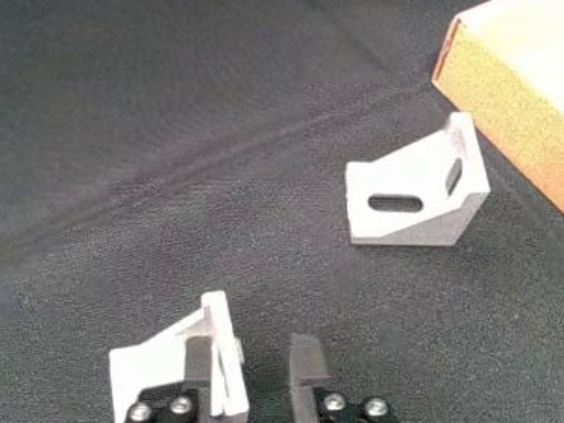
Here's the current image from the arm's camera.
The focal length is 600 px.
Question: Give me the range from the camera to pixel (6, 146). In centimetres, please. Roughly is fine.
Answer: 25 centimetres

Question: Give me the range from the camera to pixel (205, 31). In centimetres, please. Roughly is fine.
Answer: 30 centimetres

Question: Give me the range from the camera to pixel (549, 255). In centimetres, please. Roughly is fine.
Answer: 24 centimetres

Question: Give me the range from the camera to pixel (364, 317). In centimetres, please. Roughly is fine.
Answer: 22 centimetres

